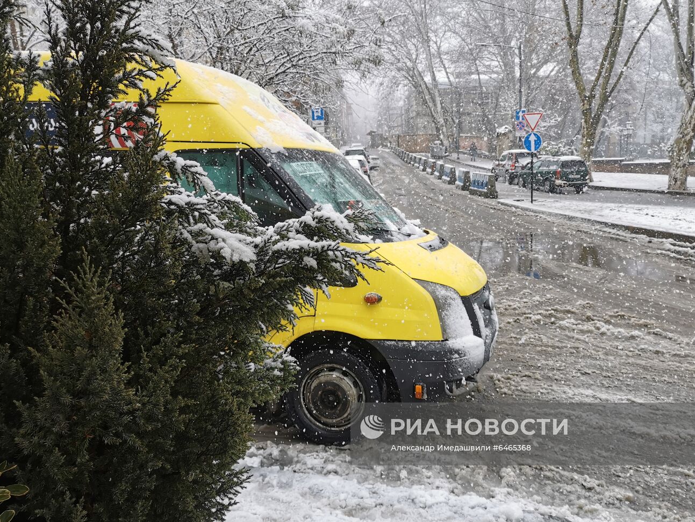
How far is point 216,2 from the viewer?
11.8 meters

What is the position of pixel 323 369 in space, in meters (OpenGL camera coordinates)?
(-0.18, -0.83, -4.12)

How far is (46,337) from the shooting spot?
143 cm

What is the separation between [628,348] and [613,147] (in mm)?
72425

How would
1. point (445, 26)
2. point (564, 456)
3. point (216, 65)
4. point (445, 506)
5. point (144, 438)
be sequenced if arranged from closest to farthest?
point (144, 438) → point (445, 506) → point (564, 456) → point (216, 65) → point (445, 26)

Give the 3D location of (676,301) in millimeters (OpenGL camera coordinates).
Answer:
(4809, -586, -7907)

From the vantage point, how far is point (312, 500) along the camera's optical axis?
3349 mm

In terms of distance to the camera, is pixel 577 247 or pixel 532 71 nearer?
pixel 577 247

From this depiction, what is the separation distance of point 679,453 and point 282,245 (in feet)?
12.4

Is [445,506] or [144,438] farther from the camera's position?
[445,506]

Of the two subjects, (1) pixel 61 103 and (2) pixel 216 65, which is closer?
(1) pixel 61 103

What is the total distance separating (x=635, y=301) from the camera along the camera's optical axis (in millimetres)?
7961

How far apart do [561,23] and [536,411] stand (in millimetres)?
42841

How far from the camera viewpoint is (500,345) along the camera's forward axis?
637 cm

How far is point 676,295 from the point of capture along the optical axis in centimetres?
818

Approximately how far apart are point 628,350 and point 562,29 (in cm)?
4049

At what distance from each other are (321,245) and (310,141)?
3.35m

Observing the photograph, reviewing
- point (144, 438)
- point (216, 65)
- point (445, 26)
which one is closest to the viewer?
point (144, 438)

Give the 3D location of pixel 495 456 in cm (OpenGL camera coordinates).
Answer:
(111, -145, -404)

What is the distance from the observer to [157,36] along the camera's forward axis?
74.6 inches

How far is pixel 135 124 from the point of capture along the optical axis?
183 centimetres

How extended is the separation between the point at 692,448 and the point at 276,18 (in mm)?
10909

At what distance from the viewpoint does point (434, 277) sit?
13.5ft
